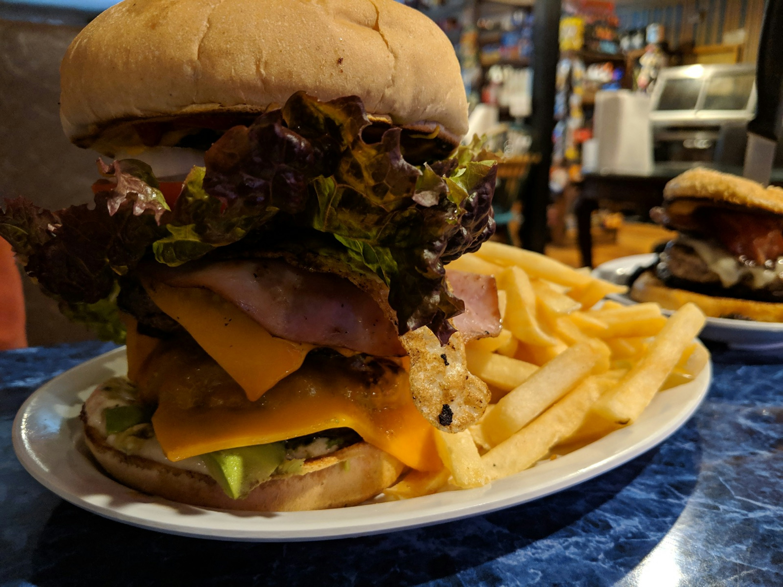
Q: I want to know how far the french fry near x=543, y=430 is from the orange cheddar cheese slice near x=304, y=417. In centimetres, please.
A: approximately 9.5 centimetres
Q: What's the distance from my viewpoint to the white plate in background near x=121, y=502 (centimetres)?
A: approximately 22.1 centimetres
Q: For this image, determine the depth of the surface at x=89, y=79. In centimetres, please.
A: approximately 24.0 centimetres
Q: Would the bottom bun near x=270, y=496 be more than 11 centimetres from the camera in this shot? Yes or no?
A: yes
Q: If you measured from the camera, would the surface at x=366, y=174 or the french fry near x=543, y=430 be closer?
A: the surface at x=366, y=174
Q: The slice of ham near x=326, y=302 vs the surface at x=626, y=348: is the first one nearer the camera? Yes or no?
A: yes
